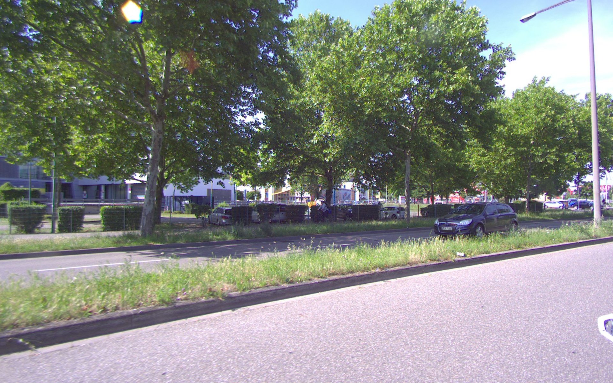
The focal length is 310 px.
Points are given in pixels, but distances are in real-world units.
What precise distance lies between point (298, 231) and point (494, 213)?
8228 millimetres

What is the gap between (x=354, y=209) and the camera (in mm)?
27757

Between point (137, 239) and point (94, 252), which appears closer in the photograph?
point (94, 252)

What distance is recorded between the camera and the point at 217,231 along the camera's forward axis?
13867mm

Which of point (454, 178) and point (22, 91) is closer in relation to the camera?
point (22, 91)

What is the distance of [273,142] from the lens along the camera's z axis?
26924 mm

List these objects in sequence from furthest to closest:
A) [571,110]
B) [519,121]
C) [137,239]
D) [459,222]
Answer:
[519,121] > [571,110] > [459,222] > [137,239]

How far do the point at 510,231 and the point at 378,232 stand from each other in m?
6.64

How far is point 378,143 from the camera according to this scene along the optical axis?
1875 cm

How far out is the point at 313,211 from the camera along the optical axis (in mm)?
25494

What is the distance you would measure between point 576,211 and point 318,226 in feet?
94.3

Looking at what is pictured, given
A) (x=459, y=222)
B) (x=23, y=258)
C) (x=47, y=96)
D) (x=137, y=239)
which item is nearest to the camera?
(x=23, y=258)

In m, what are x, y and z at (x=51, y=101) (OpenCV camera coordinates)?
(-12.00, -4.15, 14.68)

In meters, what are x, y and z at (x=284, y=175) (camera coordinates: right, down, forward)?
(-2.20, -1.58, 28.68)

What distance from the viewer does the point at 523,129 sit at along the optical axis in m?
23.9

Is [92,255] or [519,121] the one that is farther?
[519,121]

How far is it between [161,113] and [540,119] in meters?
25.4

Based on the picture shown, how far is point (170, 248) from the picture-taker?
10.7m

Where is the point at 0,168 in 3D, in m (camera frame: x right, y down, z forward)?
(-57.46, -4.49, 58.54)

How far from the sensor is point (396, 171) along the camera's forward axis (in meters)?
32.9

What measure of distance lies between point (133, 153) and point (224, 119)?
636cm

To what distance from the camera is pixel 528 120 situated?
24352mm

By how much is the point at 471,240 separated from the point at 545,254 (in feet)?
5.64
